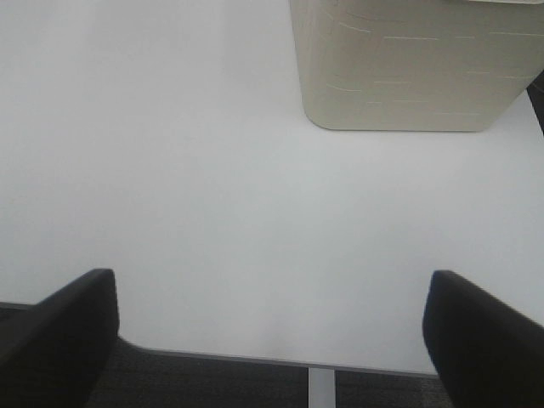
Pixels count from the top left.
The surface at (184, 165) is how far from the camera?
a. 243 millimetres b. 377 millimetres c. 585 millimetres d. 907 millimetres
b
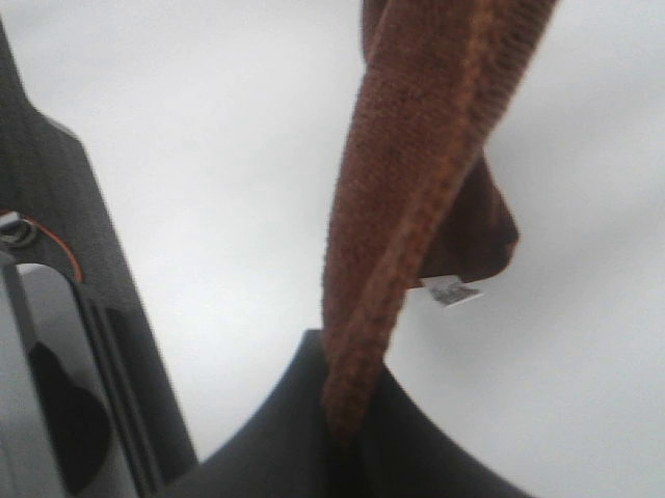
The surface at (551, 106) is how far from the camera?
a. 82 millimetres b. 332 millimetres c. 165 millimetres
b
